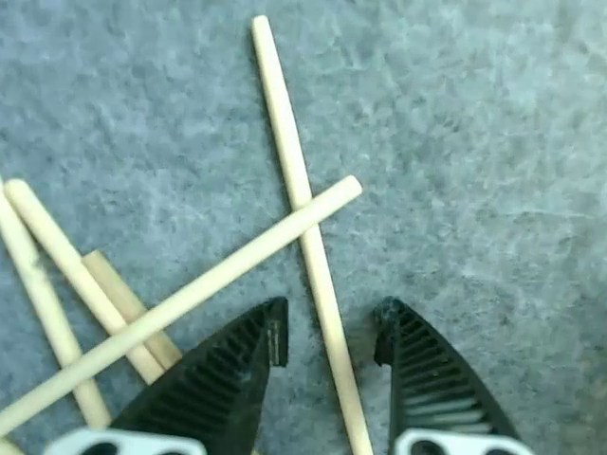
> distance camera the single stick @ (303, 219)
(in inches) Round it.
about 4in
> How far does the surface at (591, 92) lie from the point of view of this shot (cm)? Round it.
about 11cm
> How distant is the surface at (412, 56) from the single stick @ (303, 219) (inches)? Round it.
about 2in
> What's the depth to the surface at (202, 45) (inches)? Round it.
about 4in
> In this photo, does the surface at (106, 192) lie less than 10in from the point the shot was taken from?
yep
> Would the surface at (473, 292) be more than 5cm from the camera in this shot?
yep
